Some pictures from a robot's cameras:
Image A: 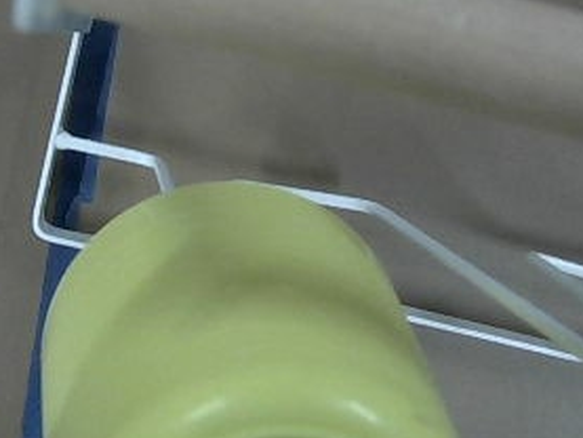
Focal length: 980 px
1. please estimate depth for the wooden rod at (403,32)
4.0 inches
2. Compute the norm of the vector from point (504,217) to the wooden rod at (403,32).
7.7 inches
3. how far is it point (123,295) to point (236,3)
2.7 inches
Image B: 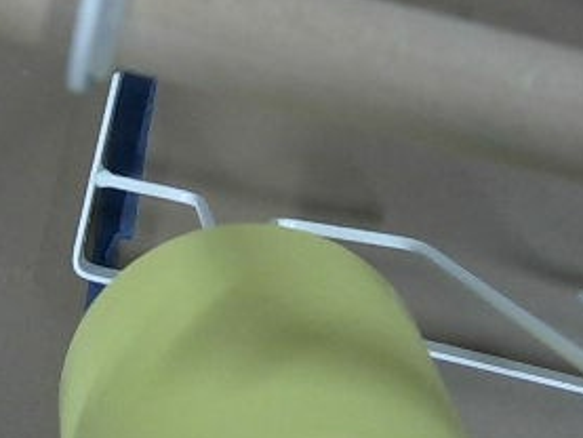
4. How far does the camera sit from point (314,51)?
3.8 inches
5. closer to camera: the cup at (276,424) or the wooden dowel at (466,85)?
the wooden dowel
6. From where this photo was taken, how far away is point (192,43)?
3.7 inches
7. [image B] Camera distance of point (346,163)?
10.7 inches
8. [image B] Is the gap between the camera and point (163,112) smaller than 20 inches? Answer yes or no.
yes
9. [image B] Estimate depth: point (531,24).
10.7 inches
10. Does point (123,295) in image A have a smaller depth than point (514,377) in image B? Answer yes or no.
yes
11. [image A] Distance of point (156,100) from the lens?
10.5 inches
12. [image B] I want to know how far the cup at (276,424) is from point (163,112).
6.1 inches
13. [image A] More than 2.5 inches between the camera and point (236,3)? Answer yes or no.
yes
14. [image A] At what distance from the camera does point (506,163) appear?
11.3 inches
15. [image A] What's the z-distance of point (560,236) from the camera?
11.5 inches
